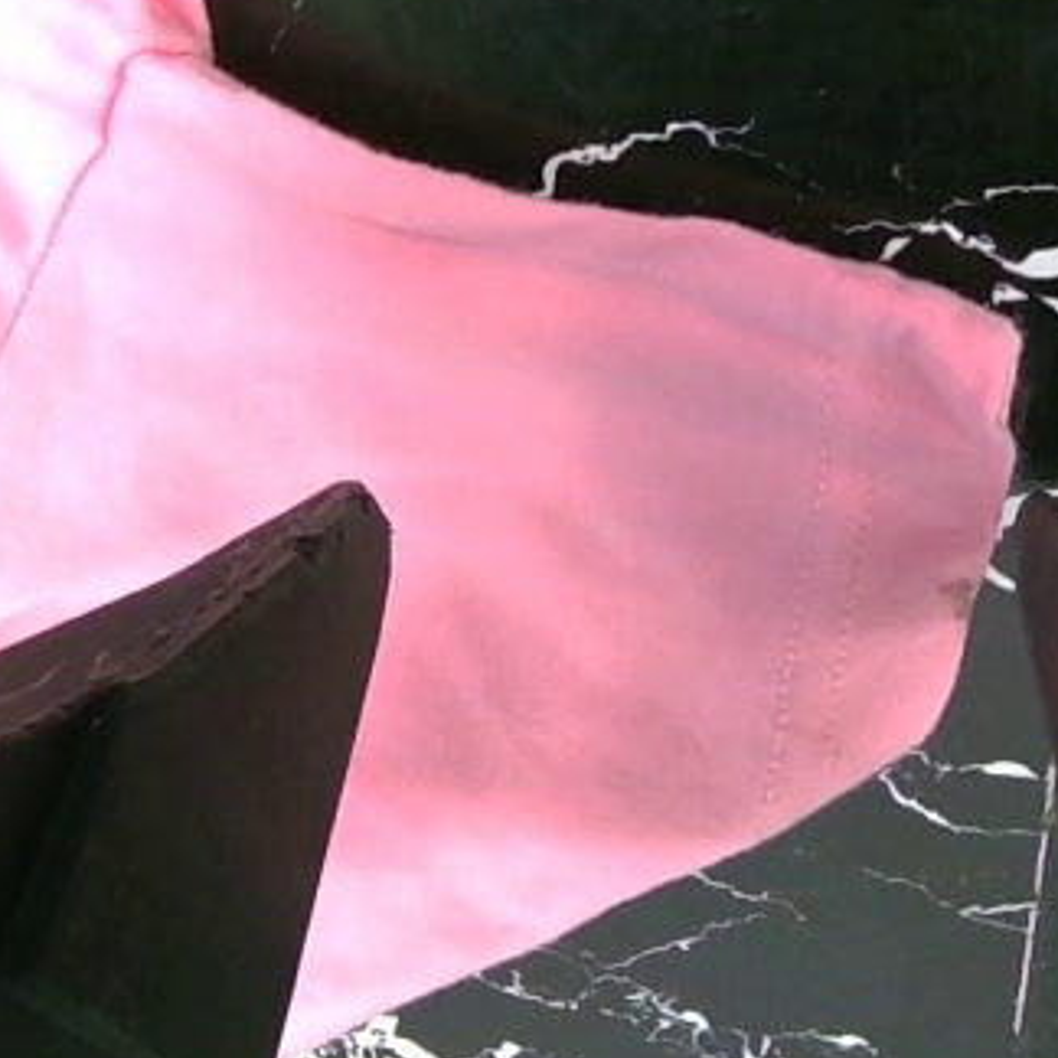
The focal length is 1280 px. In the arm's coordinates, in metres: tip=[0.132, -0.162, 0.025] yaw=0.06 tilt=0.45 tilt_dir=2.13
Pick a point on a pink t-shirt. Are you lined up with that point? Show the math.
Pink t-shirt: pixel (44, 308)
Going straight down, the gripper lands at: (720, 480)
Error right in the image ≈ -0.093 m
Error up in the image ≈ 0.013 m
Image right, in the arm's axes = (cos(yaw), sin(yaw)) = (cos(0.06), sin(0.06)) = (0.998, 0.060)
Image up, in the arm's axes = (-sin(yaw), cos(yaw)) = (-0.060, 0.998)
Move = error right × image right + error up × image up = -0.093 × (0.998, 0.060) + 0.013 × (-0.060, 0.998) = (-0.094, 0.007) m
Target = tip + move = (0.132, -0.162) + (-0.094, 0.007) = (0.038, -0.155) m
Length of the move = √((-0.094)² + 0.007²) = 0.094 m
Lined up (within 0.02 m)? 0.094 ≥ 0.02, so no
